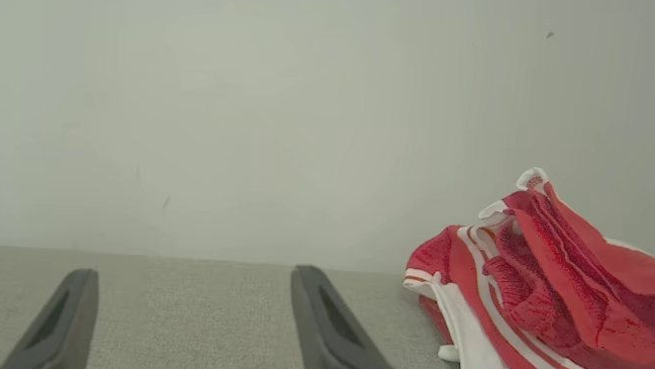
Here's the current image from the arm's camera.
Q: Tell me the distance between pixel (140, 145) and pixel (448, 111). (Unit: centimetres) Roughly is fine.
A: Best guess: 34 centimetres.
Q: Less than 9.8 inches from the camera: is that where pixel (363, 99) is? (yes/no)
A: no
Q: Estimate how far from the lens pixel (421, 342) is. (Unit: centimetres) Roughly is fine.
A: Around 34 centimetres.
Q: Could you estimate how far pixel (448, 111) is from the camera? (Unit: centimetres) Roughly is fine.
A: It's about 59 centimetres away.
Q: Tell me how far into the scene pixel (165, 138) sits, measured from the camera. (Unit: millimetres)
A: 555 millimetres or so.
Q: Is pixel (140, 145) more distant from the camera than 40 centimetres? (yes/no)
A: yes
